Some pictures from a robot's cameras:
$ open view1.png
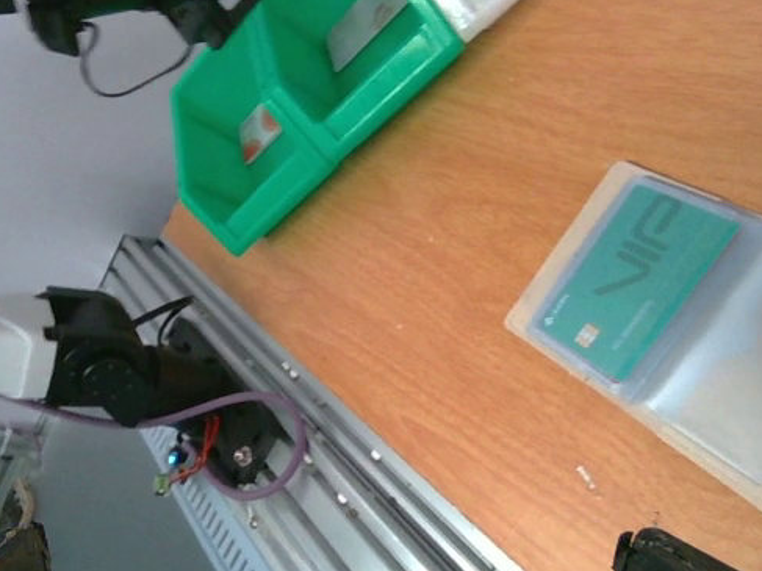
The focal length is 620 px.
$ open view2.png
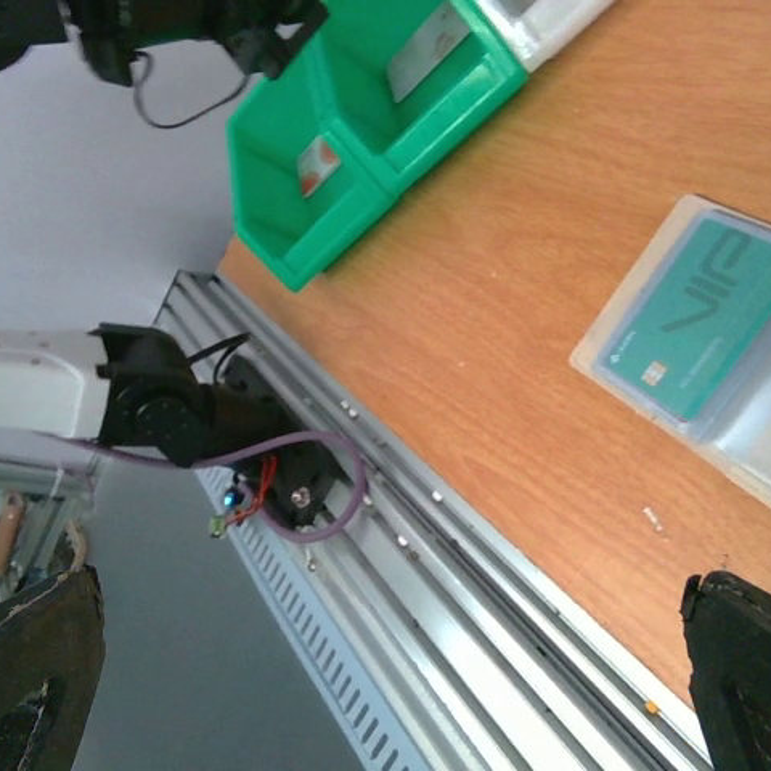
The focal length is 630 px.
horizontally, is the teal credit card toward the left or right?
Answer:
right
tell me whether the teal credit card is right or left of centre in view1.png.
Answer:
right
